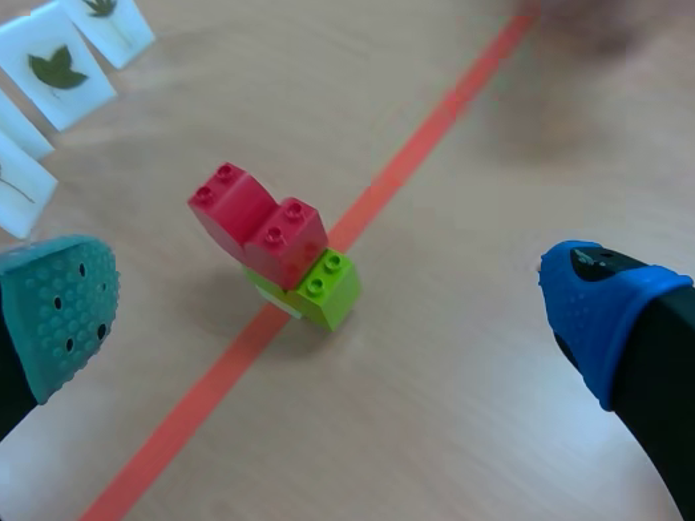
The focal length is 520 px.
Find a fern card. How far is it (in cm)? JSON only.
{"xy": [39, 47], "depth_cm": 39.9}
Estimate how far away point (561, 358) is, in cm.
31.2
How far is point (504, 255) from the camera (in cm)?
34.9
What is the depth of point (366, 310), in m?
0.338
